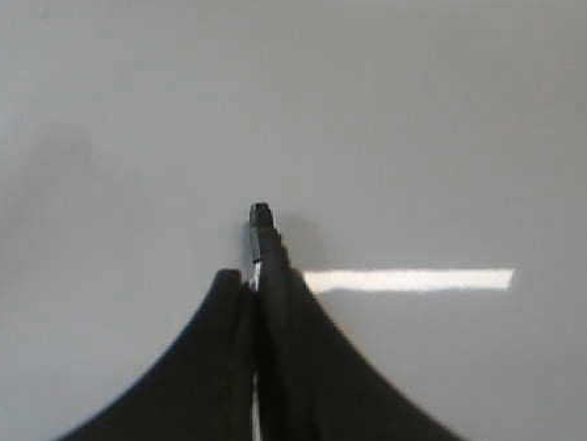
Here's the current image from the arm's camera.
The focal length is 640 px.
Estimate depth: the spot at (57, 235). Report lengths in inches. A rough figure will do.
18 inches.
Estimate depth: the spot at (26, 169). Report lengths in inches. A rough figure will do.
18 inches.
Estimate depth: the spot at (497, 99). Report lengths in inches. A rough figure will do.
19 inches.
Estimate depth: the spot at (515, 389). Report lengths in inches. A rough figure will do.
18 inches.
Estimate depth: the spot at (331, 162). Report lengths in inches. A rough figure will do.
19 inches.
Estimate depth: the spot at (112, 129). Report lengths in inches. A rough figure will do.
19 inches.
